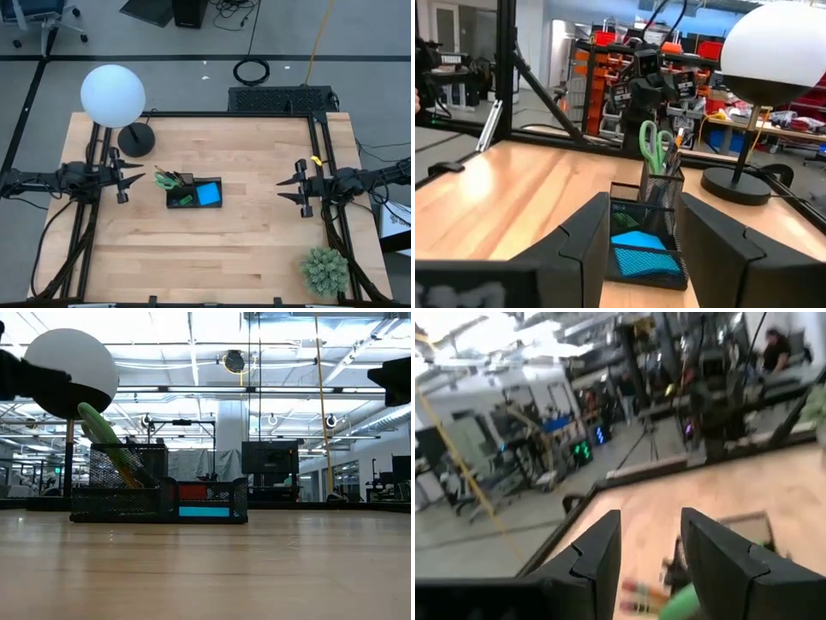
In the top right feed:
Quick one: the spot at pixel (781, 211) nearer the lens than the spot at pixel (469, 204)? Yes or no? No.
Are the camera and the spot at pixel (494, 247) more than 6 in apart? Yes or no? Yes.
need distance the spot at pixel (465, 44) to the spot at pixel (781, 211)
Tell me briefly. approx 231.5 in
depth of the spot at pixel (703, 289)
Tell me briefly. Somewhere near 3.1 in.
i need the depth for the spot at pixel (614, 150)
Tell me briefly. Close to 29.9 in.
